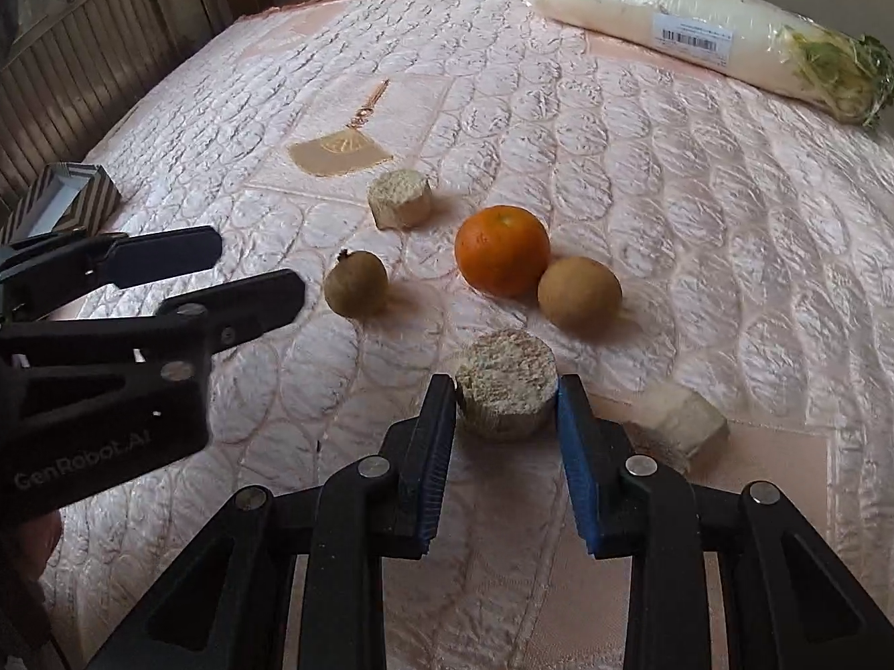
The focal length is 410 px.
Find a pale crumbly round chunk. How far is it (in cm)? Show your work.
Location: (507, 375)
Endpoints: (502, 330), (513, 439)
Apparent size = √((513 − 502)² + (439 − 330)²) = 110 px
Actual size ≈ 3.3 cm
Distance from the camera = focal length × actual size / apparent size = 410 × 3.3 / 110 = 12.3 cm
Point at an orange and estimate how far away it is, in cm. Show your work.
Location: (503, 245)
Endpoints: (455, 251), (550, 251)
Apparent size = 550 − 455 = 95 px
Actual size ≈ 3.3 cm
Distance from the camera = focal length × actual size / apparent size = 410 × 3.3 / 95 = 14.2 cm
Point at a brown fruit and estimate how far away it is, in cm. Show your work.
Location: (578, 290)
Endpoints: (542, 277), (616, 313)
Apparent size = √((616 − 542)² + (313 − 277)²) = 82 px
Actual size ≈ 2.7 cm
Distance from the camera = focal length × actual size / apparent size = 410 × 2.7 / 82 = 13.5 cm
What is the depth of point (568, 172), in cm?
19.3
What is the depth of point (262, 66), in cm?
31.5
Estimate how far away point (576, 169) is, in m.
0.20
